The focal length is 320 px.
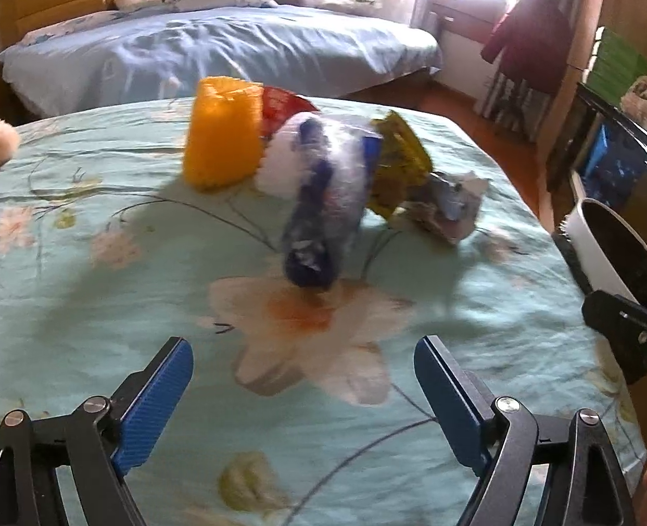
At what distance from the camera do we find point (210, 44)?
1.483 feet

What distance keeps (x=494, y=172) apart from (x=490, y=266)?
0.546 feet

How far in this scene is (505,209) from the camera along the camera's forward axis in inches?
11.05

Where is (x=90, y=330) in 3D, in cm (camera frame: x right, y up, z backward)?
(-12.5, -3.8, -13.8)

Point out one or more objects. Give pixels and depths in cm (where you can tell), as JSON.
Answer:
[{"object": "blue-and-white plastic wrapper", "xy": [323, 208], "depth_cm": 15.9}, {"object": "crumpled grey wrapper", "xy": [453, 211], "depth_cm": 21.1}, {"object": "bin", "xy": [596, 255]}, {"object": "red wrapper", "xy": [282, 107], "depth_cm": 24.0}, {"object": "teal floral bedspread", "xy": [56, 245], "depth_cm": 16.9}, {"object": "orange cup", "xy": [223, 138], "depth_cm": 20.4}]

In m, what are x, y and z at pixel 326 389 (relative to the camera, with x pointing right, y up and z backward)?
(0.002, -0.060, -0.144)

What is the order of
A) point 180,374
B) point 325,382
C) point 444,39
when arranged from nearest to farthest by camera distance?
point 180,374, point 325,382, point 444,39

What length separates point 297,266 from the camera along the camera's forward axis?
0.522ft

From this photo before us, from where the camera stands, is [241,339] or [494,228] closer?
[241,339]

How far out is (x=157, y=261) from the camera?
17.8 cm

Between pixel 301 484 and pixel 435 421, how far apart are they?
0.071m

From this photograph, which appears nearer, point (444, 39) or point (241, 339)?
point (241, 339)

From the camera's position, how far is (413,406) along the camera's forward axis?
0.143 metres

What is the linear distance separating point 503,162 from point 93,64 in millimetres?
1848

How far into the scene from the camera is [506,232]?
0.805 feet

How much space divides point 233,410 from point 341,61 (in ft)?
2.865

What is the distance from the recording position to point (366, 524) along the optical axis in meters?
0.102

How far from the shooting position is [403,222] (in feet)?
0.772
